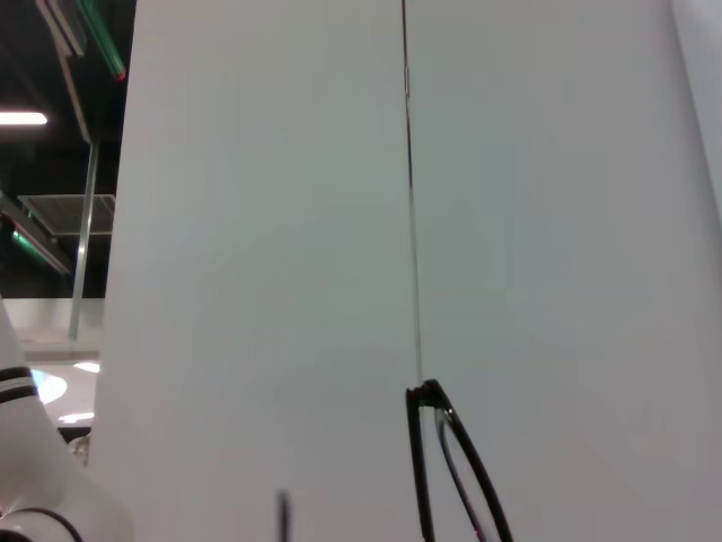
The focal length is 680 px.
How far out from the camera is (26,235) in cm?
304.8

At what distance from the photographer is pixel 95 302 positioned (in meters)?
2.999

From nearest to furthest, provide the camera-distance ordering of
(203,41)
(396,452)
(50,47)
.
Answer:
(396,452), (203,41), (50,47)

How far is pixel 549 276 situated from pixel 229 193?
404mm

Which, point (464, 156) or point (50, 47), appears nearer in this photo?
point (464, 156)

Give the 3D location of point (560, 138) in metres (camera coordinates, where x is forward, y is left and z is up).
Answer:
(0.866, -0.241, 0.170)

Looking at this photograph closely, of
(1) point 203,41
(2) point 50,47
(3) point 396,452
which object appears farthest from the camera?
(2) point 50,47

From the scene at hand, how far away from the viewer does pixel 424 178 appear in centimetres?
85.4

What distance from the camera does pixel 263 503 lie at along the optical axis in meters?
0.740

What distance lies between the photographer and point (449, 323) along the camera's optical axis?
797mm

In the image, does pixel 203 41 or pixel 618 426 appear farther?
pixel 203 41

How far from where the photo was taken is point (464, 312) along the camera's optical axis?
801 mm

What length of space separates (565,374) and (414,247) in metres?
0.227

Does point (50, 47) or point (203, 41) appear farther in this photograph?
point (50, 47)

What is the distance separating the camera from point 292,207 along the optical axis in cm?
84.7

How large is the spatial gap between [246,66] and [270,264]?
28.2 cm

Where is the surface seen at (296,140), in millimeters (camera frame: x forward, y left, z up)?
(876, 93, 170)

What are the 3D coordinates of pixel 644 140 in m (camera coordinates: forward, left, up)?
(0.862, -0.345, 0.166)

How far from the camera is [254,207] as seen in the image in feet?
2.782

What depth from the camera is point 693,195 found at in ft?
2.745

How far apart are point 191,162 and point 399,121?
271 mm

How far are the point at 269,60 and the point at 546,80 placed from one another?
14.39 inches

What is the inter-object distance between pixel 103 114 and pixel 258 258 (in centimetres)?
251.5
